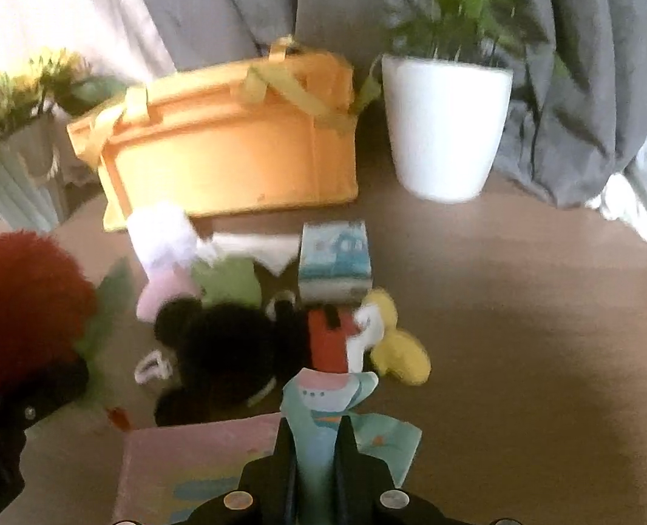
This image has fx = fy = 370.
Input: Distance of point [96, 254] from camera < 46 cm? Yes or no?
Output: yes
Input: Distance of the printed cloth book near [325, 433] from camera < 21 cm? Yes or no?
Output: yes
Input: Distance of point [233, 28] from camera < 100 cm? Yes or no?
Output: yes
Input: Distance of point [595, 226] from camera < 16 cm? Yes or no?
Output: no
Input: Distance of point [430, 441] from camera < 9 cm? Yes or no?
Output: no
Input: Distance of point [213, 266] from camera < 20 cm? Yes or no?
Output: no
